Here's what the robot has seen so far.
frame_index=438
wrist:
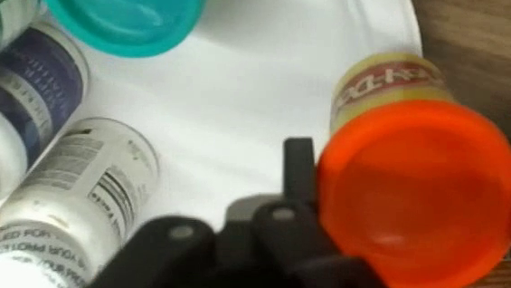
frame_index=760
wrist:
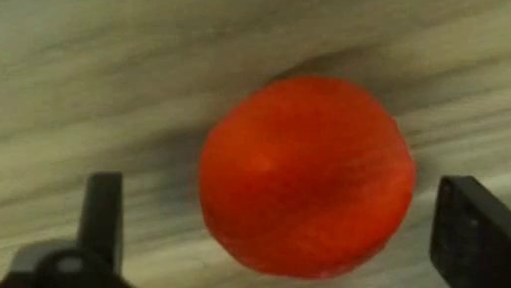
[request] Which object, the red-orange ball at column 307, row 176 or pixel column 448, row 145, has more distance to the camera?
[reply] Pixel column 448, row 145
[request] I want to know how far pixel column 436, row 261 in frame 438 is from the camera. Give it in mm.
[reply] 161 millimetres
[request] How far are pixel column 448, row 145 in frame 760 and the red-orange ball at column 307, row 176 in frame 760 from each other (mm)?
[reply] 61 millimetres
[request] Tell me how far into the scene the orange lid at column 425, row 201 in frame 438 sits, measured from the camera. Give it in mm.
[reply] 156 millimetres
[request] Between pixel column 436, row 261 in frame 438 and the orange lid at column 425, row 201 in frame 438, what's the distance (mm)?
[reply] 16 millimetres
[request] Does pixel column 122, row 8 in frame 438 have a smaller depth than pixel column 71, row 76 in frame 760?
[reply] No
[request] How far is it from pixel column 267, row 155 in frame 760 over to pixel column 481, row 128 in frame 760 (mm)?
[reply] 70 millimetres
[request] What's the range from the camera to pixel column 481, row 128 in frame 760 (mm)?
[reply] 184 millimetres
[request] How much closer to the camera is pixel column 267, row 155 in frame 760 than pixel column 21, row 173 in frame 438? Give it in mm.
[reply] 101 millimetres
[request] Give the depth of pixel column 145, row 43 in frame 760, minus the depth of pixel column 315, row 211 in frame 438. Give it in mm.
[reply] 37 millimetres
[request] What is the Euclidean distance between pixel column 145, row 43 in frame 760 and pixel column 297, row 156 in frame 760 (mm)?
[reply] 53 millimetres
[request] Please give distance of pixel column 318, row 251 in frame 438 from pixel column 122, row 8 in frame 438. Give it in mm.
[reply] 117 millimetres
